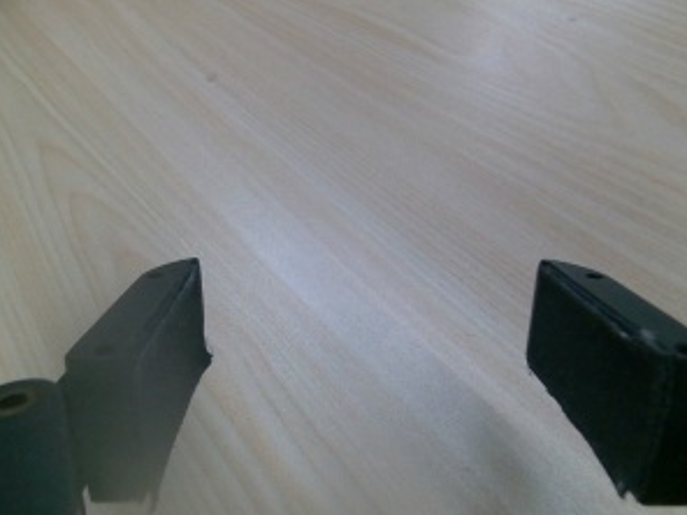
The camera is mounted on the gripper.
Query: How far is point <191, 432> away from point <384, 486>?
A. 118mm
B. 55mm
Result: B.
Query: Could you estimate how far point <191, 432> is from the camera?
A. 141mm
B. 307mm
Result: A.
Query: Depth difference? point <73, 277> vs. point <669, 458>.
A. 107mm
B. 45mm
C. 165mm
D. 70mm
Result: A.
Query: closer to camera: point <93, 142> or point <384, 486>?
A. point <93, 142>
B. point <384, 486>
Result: B.
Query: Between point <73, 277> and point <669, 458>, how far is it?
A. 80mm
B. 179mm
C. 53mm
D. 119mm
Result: B.
